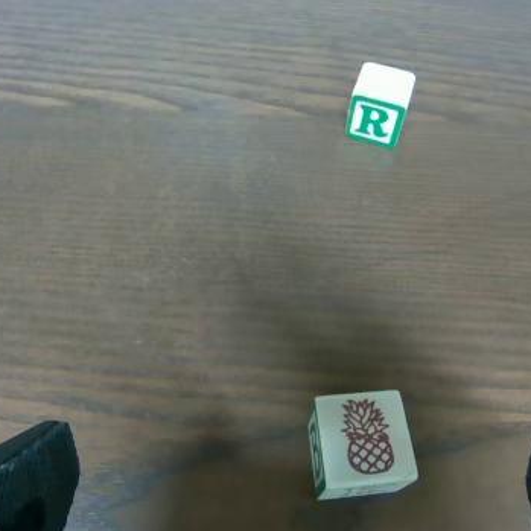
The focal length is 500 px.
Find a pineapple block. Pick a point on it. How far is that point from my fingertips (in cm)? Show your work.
Where the fingertips would meet: pixel (294, 450), depth ~ 9.5 cm
Pineapple block: pixel (364, 463), depth ~ 15.6 cm
Forward = object depth - fingertip depth = 15.6 - 9.5 = 6.1 cm
Right of the fingertips ~ 2.2 cm
Down from the fingertips ~ 2.6 cm
Straight-line distance = sqrt(forward**2 + right**2 + down**2) = sqrt(6.1**2 + 2.2**2 + 2.6**2) = 7.0 cm
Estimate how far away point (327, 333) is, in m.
0.213
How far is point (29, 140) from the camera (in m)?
0.259
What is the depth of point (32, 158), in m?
0.253
